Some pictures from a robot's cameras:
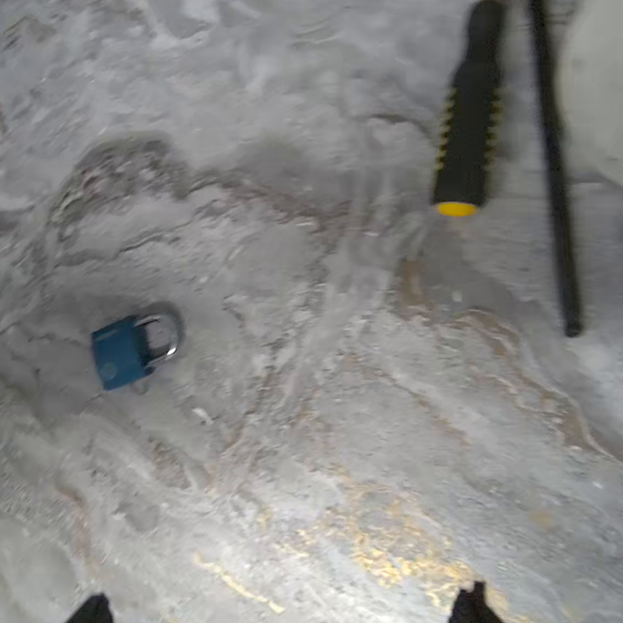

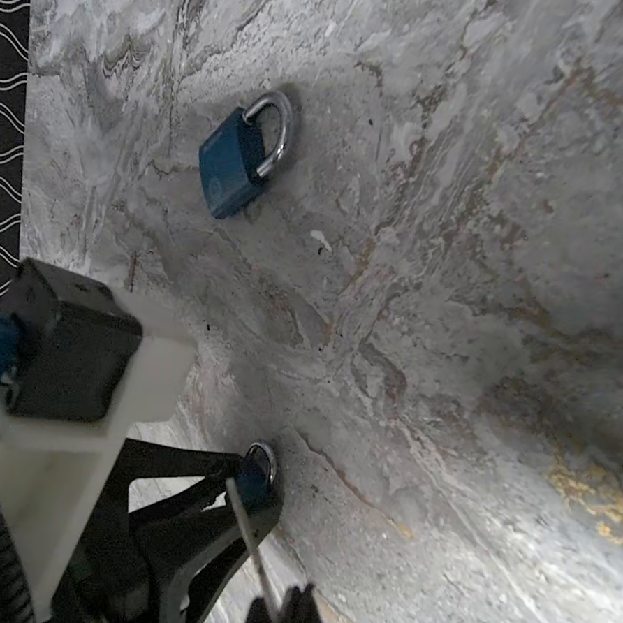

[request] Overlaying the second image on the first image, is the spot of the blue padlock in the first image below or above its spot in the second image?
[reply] below
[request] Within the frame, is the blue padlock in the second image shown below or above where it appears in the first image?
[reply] above
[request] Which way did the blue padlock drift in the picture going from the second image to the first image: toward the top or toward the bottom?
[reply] toward the bottom
